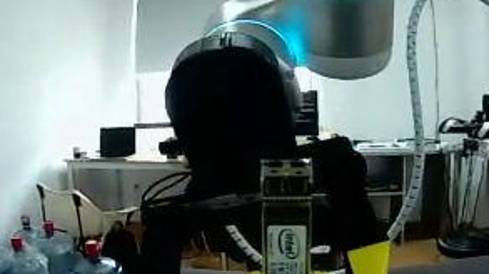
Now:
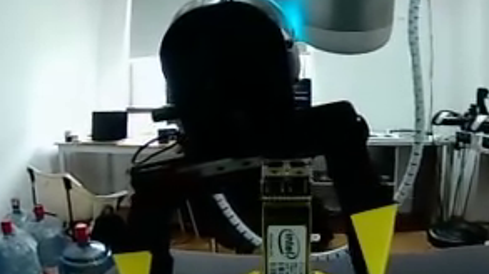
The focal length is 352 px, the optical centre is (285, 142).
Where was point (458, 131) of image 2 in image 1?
[465, 138]
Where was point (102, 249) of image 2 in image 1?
[113, 266]
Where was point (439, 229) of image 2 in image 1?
[448, 238]
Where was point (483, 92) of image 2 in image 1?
[488, 99]
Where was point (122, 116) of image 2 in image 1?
[130, 131]
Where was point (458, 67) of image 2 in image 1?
[463, 74]
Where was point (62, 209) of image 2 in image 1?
[72, 225]
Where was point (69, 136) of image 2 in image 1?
[77, 152]
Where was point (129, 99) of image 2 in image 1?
[137, 114]
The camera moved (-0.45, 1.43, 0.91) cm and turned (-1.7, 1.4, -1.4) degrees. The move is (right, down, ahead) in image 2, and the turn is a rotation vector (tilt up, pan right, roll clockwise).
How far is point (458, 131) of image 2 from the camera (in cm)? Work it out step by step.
Match in image 1: (465, 138)
Lens distortion: too large to triangulate
Depth ≈ 229.5 cm
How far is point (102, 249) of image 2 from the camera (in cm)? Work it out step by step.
Match in image 1: (113, 266)
Lens distortion: too large to triangulate
Depth ≈ 135.4 cm
